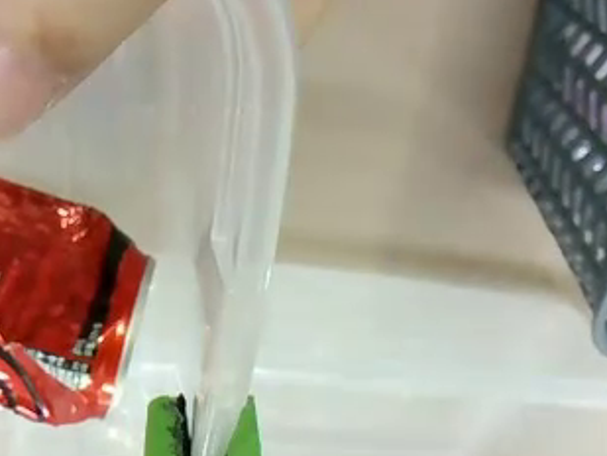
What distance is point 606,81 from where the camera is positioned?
245mm

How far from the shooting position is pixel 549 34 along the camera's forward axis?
11.41 inches

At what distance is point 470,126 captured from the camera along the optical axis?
330 millimetres

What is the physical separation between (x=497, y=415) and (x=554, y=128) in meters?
0.233

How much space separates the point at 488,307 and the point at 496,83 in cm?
12.9

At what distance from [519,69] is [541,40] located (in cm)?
2.3

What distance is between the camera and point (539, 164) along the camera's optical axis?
0.300 metres

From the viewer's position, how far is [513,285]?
0.391 metres

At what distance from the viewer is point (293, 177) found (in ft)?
1.089

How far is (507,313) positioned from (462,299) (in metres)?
0.029

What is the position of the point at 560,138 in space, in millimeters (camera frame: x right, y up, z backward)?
(106, 37, -280)

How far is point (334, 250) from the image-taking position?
0.360 m

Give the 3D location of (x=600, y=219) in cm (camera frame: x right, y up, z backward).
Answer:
(10.8, 0.5, -24.4)

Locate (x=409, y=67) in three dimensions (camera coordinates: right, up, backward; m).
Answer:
(0.048, 0.071, -0.310)

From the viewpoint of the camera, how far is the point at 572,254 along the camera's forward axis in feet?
0.874

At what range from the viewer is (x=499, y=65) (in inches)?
12.42

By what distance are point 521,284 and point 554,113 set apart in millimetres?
131

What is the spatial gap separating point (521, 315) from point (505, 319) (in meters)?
0.012
